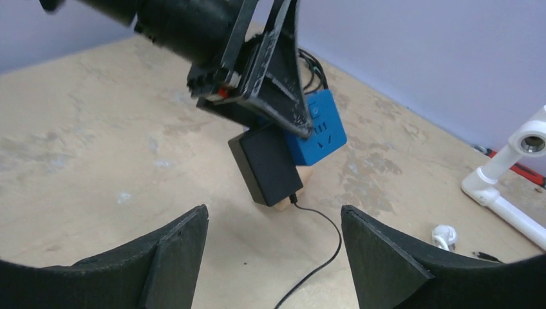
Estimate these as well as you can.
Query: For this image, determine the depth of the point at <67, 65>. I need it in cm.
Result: That's 50.0 cm.
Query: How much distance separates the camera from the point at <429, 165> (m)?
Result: About 0.498 m.
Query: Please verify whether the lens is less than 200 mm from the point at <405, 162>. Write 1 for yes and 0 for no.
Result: 0
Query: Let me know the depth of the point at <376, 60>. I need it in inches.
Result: About 24.7 in.
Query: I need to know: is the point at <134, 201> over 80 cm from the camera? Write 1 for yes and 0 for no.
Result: 0
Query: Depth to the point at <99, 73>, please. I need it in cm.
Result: Looks like 50.2 cm.
